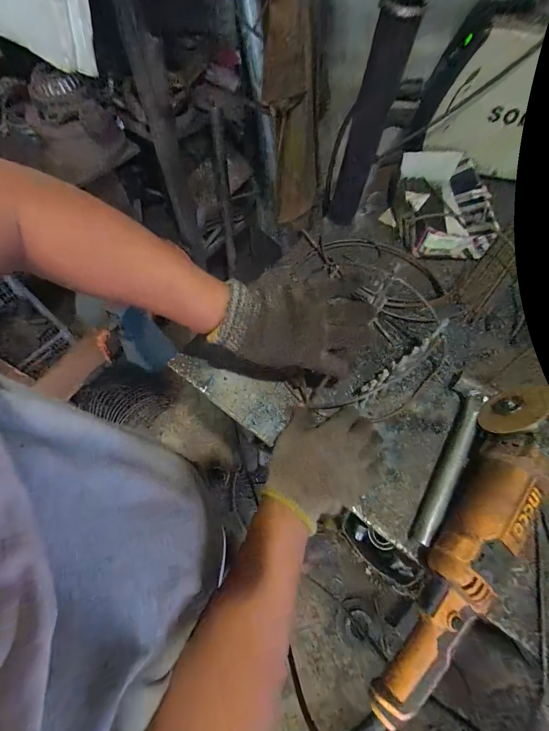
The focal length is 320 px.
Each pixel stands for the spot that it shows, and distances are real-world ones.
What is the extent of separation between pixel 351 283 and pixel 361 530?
89.2 cm

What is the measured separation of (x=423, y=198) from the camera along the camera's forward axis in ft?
2.03

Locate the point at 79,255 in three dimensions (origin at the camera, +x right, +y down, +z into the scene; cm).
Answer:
(-17.4, -9.8, 28.3)

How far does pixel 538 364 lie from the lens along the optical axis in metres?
0.49

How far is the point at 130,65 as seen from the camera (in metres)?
0.86

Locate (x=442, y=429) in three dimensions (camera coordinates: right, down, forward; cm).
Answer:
(23.7, 9.0, 44.7)

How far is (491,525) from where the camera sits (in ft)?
1.07

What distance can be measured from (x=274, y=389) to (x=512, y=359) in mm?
374

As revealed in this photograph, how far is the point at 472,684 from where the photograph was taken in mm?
970

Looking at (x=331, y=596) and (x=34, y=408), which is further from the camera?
(x=331, y=596)

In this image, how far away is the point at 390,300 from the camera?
0.53m

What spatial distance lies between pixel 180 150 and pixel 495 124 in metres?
0.95

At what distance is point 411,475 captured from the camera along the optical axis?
414 millimetres

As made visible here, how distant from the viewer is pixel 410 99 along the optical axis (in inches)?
26.85

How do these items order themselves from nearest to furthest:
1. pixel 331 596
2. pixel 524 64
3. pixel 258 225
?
pixel 524 64 → pixel 331 596 → pixel 258 225

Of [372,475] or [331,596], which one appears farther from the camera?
[331,596]

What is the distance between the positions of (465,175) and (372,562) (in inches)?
43.69

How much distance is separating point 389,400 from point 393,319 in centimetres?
14.2

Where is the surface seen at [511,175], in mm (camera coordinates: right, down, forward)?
(491, -395, 659)

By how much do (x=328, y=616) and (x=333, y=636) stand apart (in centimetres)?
5.3

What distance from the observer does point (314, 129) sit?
3.003 ft

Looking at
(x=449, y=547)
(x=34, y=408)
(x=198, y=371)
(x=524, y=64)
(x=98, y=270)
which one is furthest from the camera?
(x=524, y=64)

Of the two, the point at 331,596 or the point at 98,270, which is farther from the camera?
the point at 331,596
